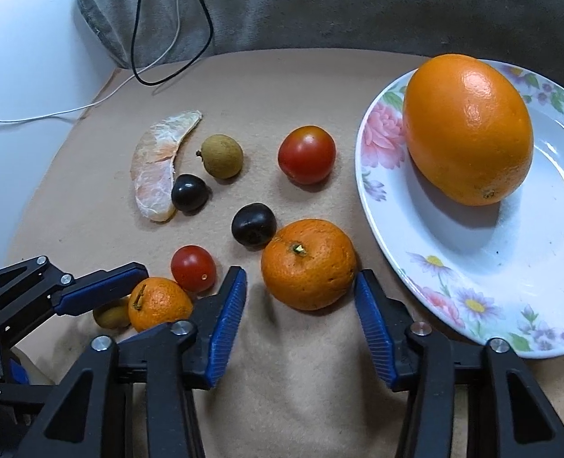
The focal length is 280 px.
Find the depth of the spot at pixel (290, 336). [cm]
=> 12.2 centimeters
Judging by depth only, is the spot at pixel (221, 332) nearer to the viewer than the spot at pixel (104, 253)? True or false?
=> true
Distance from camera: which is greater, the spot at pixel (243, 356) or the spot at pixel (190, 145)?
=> the spot at pixel (190, 145)
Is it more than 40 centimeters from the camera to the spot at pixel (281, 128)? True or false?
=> false
